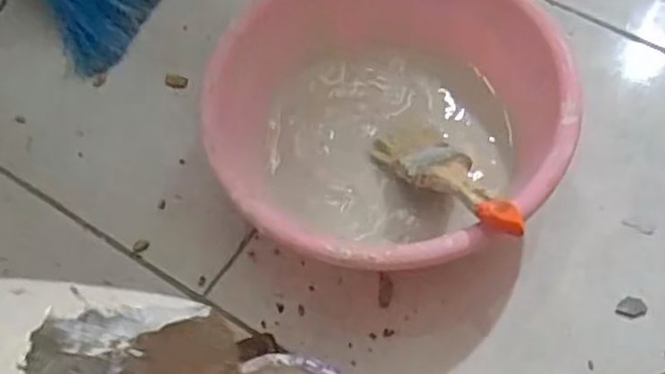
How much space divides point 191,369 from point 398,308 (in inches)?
9.92

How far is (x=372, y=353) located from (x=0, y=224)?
32.4 cm

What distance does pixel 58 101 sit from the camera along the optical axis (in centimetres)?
65.8

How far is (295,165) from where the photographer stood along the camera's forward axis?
572 millimetres

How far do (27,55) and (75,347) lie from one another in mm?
441

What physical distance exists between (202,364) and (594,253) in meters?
0.347

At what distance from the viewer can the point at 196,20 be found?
686 millimetres

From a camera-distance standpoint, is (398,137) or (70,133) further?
(70,133)

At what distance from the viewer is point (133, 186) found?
0.617 m

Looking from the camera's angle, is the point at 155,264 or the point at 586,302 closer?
the point at 586,302

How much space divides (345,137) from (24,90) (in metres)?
0.295

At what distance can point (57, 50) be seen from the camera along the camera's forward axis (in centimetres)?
67.8

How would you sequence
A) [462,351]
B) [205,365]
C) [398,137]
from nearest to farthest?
[205,365] < [462,351] < [398,137]

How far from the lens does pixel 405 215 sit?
0.562 m

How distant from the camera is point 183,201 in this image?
0.608 meters

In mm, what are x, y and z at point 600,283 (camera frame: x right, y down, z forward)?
(205, 73, 529)

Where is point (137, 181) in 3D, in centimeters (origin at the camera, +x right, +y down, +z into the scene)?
(-16.4, -0.4, 61.9)

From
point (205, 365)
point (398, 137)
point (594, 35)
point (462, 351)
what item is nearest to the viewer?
point (205, 365)

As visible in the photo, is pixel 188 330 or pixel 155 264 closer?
pixel 188 330

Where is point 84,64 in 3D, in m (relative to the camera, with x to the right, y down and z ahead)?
(-0.221, -0.109, 0.669)

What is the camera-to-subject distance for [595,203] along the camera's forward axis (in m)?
0.568

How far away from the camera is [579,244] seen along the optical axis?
21.55 inches

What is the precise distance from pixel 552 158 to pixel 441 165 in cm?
8.1
